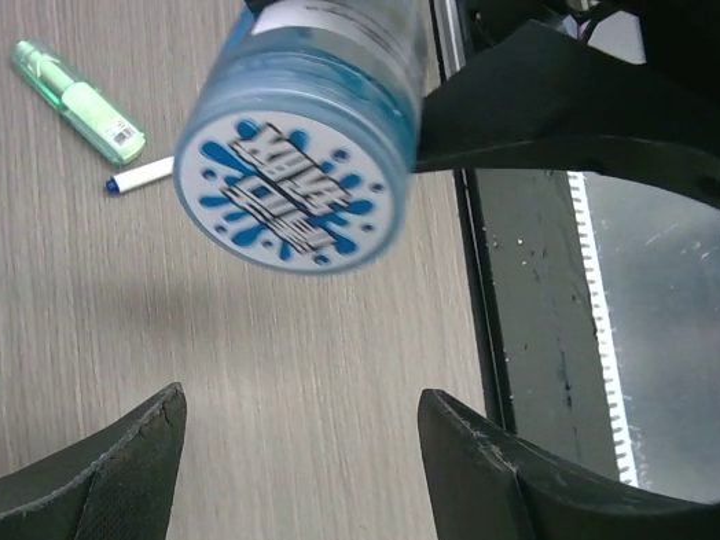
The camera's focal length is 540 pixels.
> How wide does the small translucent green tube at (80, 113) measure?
2.5 cm
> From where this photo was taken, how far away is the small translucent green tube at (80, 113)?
30.5 cm
